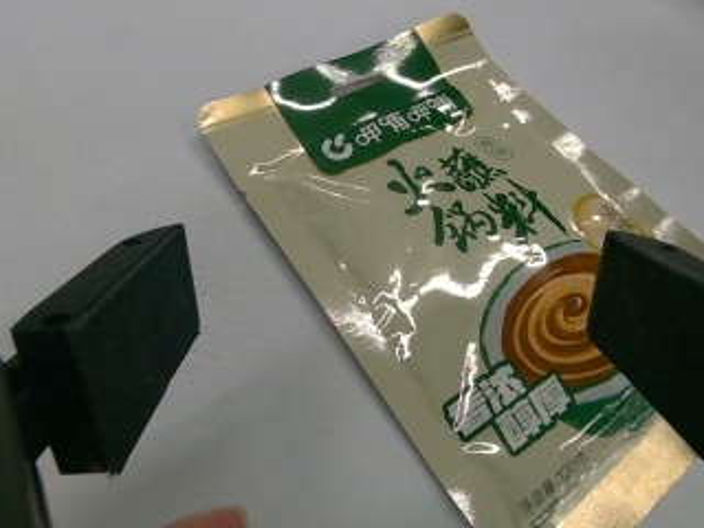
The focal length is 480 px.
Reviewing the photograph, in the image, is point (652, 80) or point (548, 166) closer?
point (548, 166)

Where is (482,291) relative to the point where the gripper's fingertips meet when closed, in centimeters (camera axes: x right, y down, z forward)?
(2.9, 0.6, 3.6)

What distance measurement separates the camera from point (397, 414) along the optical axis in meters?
0.134

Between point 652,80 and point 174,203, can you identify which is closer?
point 174,203

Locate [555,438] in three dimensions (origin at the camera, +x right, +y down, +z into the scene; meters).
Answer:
(0.056, 0.048, 0.129)

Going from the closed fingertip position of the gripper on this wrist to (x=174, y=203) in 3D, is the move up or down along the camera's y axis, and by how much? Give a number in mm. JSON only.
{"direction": "up", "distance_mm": 23}

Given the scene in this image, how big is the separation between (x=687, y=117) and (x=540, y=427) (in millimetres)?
183

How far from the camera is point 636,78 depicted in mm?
235

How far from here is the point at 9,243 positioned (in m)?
0.148

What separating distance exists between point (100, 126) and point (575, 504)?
0.646 ft

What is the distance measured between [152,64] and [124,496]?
16.2 centimetres

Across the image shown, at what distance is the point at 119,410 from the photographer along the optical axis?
0.248 ft

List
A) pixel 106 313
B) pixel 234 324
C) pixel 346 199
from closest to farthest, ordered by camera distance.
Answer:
pixel 106 313, pixel 234 324, pixel 346 199

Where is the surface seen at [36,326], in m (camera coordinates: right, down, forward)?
(-0.043, 0.009, 0.066)

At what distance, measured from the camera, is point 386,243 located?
0.157 metres

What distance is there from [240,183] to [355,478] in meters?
0.102

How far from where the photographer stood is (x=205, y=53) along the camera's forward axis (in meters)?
0.204

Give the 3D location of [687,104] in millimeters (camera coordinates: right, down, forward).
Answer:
(164, -78, 229)

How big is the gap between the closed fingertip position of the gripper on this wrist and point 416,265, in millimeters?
45

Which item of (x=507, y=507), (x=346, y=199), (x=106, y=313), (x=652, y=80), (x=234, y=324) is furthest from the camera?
(x=652, y=80)

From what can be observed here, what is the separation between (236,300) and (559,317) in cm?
9.9

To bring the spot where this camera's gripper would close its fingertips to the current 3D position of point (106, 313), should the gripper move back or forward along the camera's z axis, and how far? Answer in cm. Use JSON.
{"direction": "back", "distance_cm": 3.9}

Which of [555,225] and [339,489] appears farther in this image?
[555,225]

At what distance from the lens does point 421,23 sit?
0.234 meters

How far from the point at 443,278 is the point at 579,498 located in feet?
0.233

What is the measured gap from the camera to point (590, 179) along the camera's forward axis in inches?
7.19

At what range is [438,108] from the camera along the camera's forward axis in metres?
0.194
